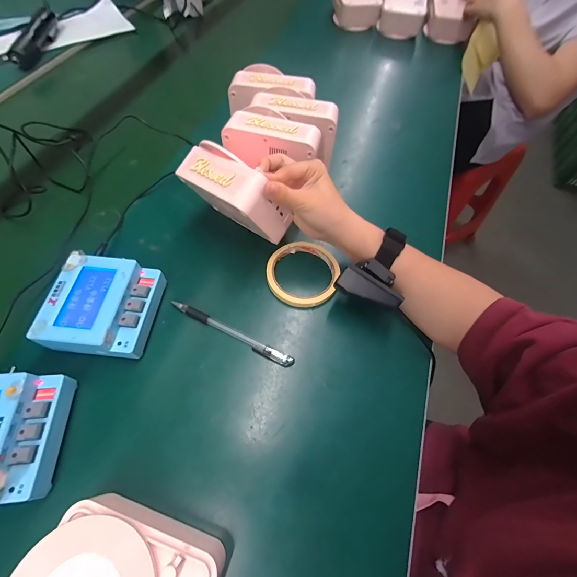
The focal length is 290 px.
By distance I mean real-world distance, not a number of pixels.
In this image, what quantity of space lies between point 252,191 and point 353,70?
2.365ft

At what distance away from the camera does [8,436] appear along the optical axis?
0.248 meters

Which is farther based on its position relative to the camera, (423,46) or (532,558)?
(423,46)

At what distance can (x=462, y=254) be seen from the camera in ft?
4.804

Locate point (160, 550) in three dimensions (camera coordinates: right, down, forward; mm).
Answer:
(-93, 191, 214)

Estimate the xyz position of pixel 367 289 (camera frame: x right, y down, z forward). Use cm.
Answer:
(8.4, 0.1, 31.4)

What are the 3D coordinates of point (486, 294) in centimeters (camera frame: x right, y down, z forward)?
(21.5, 0.7, 31.8)

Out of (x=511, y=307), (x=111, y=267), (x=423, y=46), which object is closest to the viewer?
(x=511, y=307)

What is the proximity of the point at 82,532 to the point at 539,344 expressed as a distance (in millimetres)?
386

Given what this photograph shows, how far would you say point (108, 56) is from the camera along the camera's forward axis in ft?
2.435

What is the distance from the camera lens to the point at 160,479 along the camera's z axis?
409 mm

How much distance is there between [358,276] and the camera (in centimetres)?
31.7

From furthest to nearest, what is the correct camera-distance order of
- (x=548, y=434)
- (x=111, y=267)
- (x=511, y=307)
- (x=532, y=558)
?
(x=111, y=267)
(x=511, y=307)
(x=548, y=434)
(x=532, y=558)

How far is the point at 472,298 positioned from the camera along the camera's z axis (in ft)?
1.050

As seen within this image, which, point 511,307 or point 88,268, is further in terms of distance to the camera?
point 88,268

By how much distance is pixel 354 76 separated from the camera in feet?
2.605

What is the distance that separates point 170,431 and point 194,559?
244 millimetres

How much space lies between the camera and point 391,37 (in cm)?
71.8

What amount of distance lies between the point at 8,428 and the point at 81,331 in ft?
0.305

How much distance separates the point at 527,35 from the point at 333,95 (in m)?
0.436

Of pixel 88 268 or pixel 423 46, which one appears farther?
pixel 423 46

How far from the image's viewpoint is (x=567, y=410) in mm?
225

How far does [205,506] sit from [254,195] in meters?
0.448
